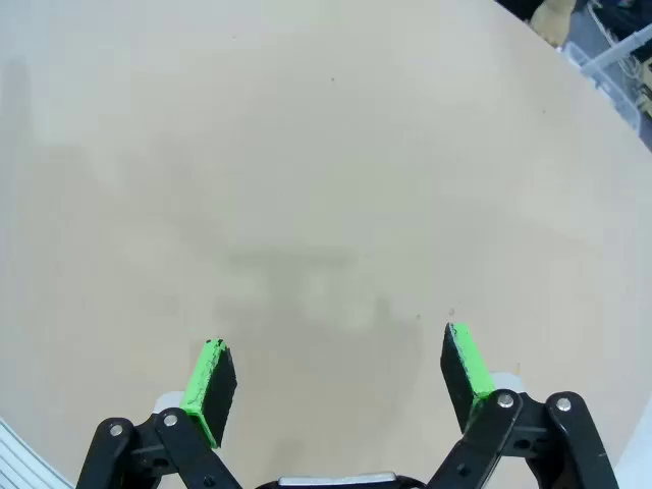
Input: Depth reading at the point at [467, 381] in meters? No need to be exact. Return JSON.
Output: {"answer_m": 0.10}
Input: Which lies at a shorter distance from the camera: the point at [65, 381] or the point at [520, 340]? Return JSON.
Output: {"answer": "point at [65, 381]"}
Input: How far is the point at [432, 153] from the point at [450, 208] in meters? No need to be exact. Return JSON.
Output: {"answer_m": 0.05}
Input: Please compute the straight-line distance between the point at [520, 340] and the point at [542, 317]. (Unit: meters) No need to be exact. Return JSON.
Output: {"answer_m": 0.03}
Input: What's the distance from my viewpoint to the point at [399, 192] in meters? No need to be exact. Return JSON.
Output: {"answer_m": 0.27}
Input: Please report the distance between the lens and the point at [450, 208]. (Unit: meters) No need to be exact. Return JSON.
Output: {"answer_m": 0.28}
